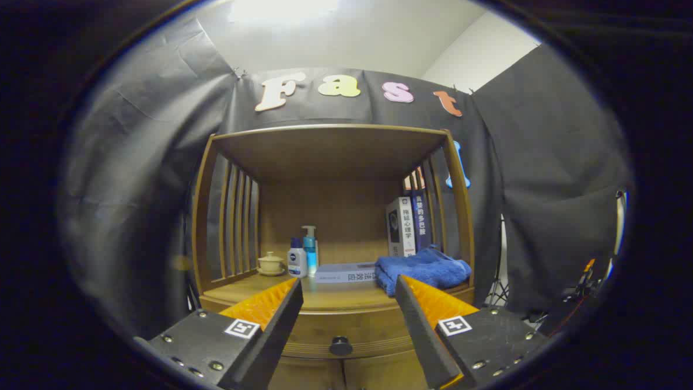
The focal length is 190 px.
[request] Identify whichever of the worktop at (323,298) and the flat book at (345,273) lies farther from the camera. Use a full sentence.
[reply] In this photo, of the worktop at (323,298) and the flat book at (345,273), the more distant one is the flat book.
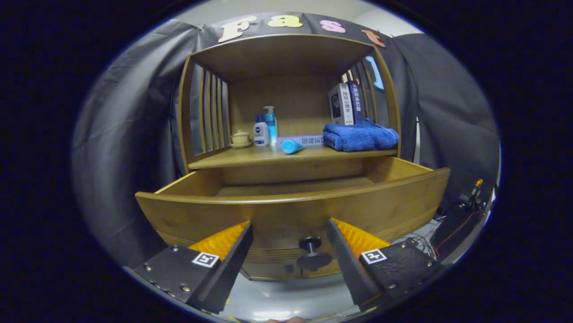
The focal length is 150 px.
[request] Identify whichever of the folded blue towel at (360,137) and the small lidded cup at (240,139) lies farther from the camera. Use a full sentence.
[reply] In this photo, of the folded blue towel at (360,137) and the small lidded cup at (240,139), the more distant one is the small lidded cup.
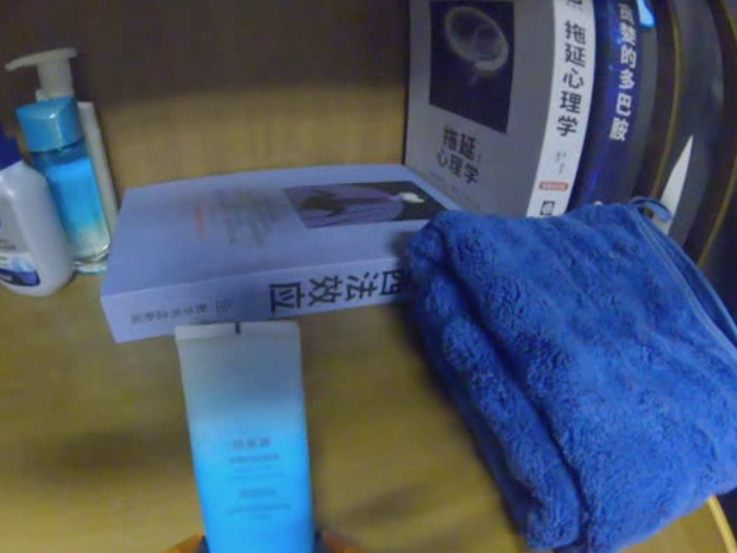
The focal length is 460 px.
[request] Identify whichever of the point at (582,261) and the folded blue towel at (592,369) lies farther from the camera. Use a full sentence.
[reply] In this photo, of the point at (582,261) and the folded blue towel at (592,369), the more distant one is the point at (582,261).
